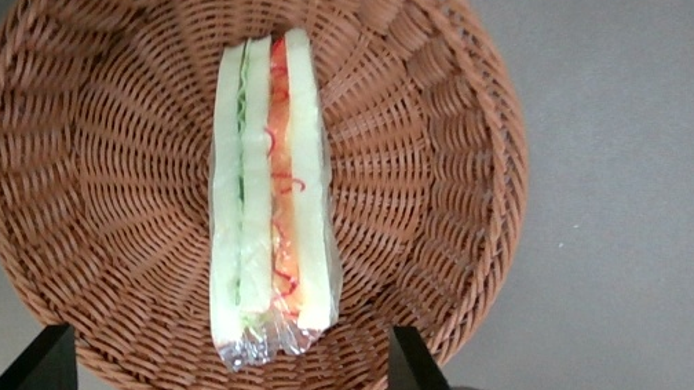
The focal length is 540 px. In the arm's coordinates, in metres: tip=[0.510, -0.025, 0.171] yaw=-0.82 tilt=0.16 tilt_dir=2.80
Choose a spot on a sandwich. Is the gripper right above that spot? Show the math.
Sandwich: at (274, 197)
Going straight down, the gripper lands at: (274, 236)
Error right in the picture ~ -0.001 m
Error up in the picture ~ 0.016 m
Picture right, in the arm's axes = (cos(yaw), sin(yaw)) = (cos(-0.82), sin(-0.82)) = (0.682, -0.731)
Picture up, in the arm's axes = (-sin(yaw), cos(yaw)) = (0.731, 0.682)
Move = error right * picture right + error up * picture up = -0.001 * (0.682, -0.731) + 0.016 * (0.731, 0.682) = (0.011, 0.012) m
Goal = tip + move = (0.510, -0.025) + (0.011, 0.012) = (0.521, -0.013) m
Length of the move = sqrt(0.011**2 + 0.012**2) = 0.016 m
Lined up (within 0.02 m)? 0.016 < 0.02, so yes
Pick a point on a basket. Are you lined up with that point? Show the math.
Basket: at (94, 171)
Going straight down, the gripper lands at: (274, 236)
Error right in the picture ~ -0.124 m
Error up in the picture ~ 0.006 m
Picture right, in the arm's axes = (cos(yaw), sin(yaw)) = (cos(-0.82), sin(-0.82)) = (0.682, -0.731)
Picture up, in the arm's axes = (-sin(yaw), cos(yaw)) = (0.731, 0.682)
Move = error right * picture right + error up * picture up = -0.124 * (0.682, -0.731) + 0.006 * (0.731, 0.682) = (-0.080, 0.095) m
Goal = tip + move = (0.510, -0.025) + (-0.080, 0.095) = (0.430, 0.070) m
Length of the move = sqrt((-0.080)**2 + 0.095**2) = 0.124 m
Lined up (within 0.02 m)? 0.124 >= 0.02, so no
